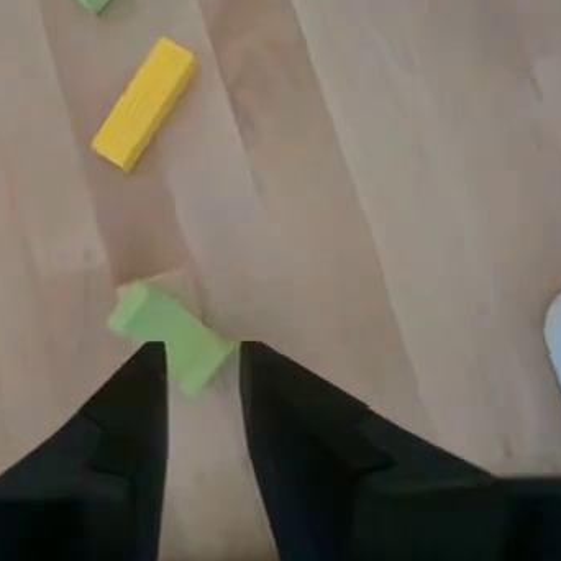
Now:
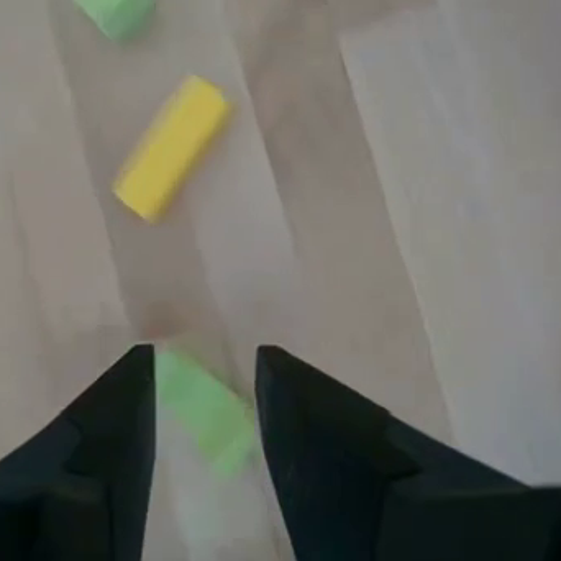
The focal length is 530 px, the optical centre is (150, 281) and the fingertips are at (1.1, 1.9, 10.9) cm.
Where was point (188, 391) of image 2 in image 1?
[161, 323]
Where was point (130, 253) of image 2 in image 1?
[109, 201]
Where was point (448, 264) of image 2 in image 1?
[397, 197]
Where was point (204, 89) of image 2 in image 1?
[173, 49]
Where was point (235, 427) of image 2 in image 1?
[203, 351]
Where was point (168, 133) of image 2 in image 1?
[141, 90]
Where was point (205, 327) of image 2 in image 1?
[178, 265]
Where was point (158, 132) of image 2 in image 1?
[132, 89]
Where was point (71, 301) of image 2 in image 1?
[55, 247]
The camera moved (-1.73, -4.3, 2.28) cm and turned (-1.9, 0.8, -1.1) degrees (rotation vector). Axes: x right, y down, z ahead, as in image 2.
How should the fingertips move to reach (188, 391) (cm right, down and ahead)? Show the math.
In image 1: (161, 323)
Lens distortion: small
Corrected for the turn = (161, 323) rotated by (1.9, -0.8, 1.1) degrees = (153, 305)
Shift in y = 305 - 391 = -86 px
Pixels from centre = 305 - 281 = 24 px
Depth = (focal length * move down - pixels from centre * move ahead) / shift = (530 * (-4.3) - 24 * 2.28) / (-86) = (-2279 - 54.72) / (-86) = -2333.72 / (-86) = 27.1 cm
Right of the camera = (x - centre x) * depth / focal length = (188 - 150) * 27.1 / 530 = 1.9 cm
Down from the camera = (y - centre y) * depth / focal length = (391 - 281) * 27.1 / 530 = 5.6 cm
From the fingertips = (right, down, depth) - fingertips = (1.9, 5.6, 27.1) - (1.1, 1.9, 10.9) = (0.8, 3.7, 16.2) cm
Between the fingers? no
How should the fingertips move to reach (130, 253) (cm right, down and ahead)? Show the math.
In image 1: (109, 201)
Lens distortion: small
Corrected for the turn = (109, 201) rotated by (1.9, -0.8, 1.1) degrees = (103, 182)
Shift in y = 182 - 253 = -71 px
Pixels from centre = 182 - 281 = -99 px
Depth = (focal length * move down - pixels from centre * move ahead) / shift = (530 * (-4.3) - (-99) * 2.28) / (-71) = (-2279 - (-225.72)) / (-71) = -2053.28 / (-71) = 28.9 cm
Right of the camera = (x - centre x) * depth / focal length = (130 - 150) * 28.9 / 530 = -1.1 cm
Down from the camera = (y - centre y) * depth / focal length = (253 - 281) * 28.9 / 530 = -1.5 cm
From the fingertips = (right, down, depth) - fingertips = (-1.1, -1.5, 28.9) - (1.1, 1.9, 10.9) = (-2.2, -3.4, 18.0) cm
Between the fingers? no
